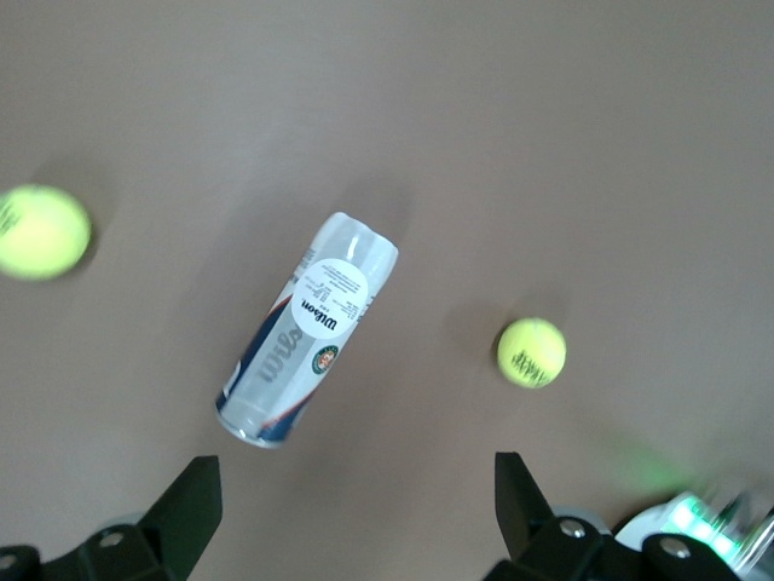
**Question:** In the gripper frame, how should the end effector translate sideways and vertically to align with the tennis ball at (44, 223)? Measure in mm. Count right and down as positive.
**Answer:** [-249, -90]

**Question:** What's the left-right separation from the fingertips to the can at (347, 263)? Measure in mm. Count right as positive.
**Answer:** -23

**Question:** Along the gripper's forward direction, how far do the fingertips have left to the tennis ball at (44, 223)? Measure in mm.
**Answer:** 201

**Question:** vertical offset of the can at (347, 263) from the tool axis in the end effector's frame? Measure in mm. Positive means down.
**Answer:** -57

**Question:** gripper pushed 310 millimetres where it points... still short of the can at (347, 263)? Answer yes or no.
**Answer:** no

